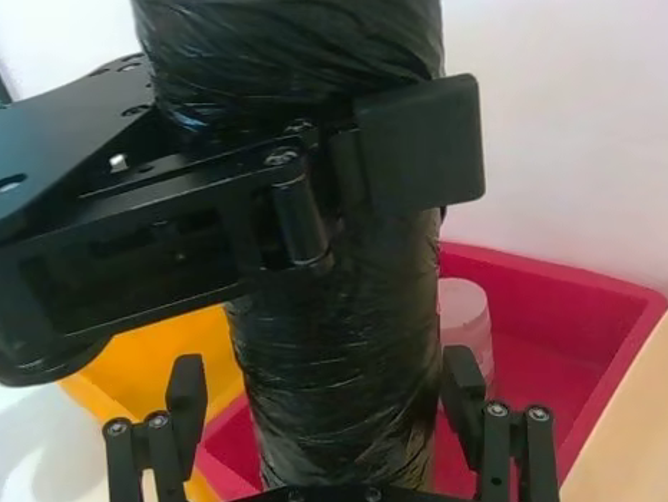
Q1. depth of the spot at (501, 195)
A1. 16.0 inches

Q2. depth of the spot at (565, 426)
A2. 14.0 inches

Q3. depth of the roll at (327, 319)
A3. 4.7 inches

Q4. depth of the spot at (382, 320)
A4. 4.8 inches

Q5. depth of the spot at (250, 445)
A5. 13.4 inches

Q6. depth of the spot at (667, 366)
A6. 12.9 inches

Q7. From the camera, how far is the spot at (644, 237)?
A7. 13.9 inches

